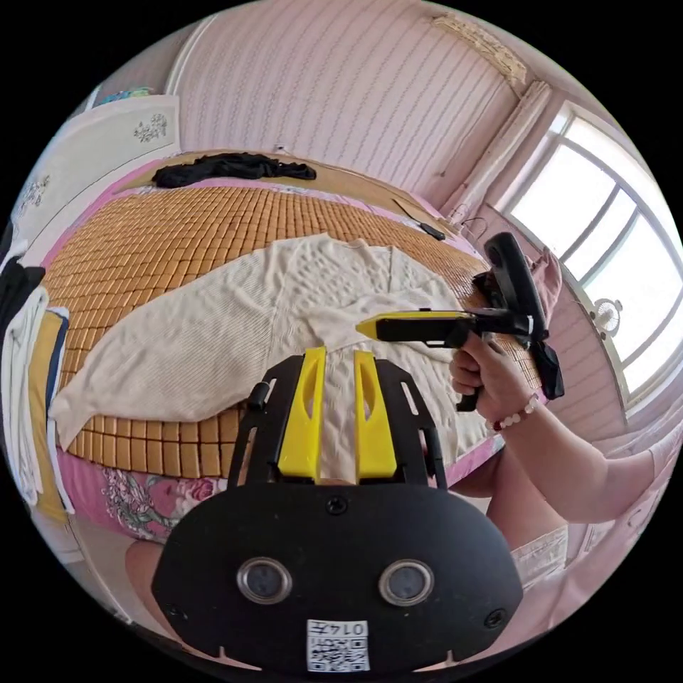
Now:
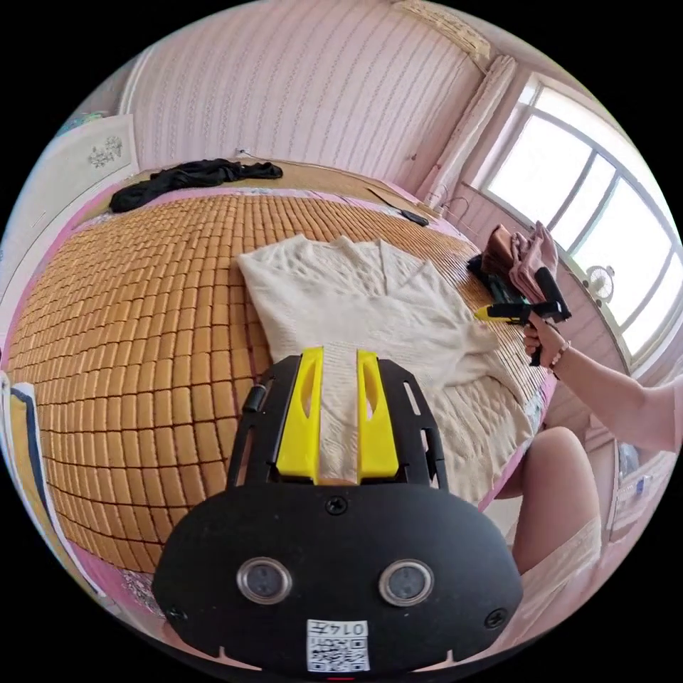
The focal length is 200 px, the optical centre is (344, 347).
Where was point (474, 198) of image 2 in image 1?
[496, 220]
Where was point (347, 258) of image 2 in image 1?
[361, 257]
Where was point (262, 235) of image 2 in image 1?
[293, 228]
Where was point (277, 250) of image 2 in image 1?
[303, 242]
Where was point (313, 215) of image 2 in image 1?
[338, 217]
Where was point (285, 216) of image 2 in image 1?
[314, 215]
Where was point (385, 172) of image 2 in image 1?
[414, 185]
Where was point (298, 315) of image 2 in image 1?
[314, 293]
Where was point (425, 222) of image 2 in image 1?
[441, 236]
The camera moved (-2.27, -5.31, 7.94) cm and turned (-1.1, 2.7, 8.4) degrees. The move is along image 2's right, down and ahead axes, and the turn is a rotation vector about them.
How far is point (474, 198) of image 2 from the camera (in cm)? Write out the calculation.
In image 1: (496, 220)
Lens distortion: too large to triangulate
Depth by eye ~ 143.8 cm
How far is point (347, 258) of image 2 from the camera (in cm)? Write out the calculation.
In image 1: (361, 257)
Lens distortion: small
Without the rotation = (361, 257) rotated by (1.1, -2.7, -8.4) degrees = (338, 252)
Shift in x = 338 - 347 = -9 px, too small to triangulate
Depth by eye ~ 45.2 cm
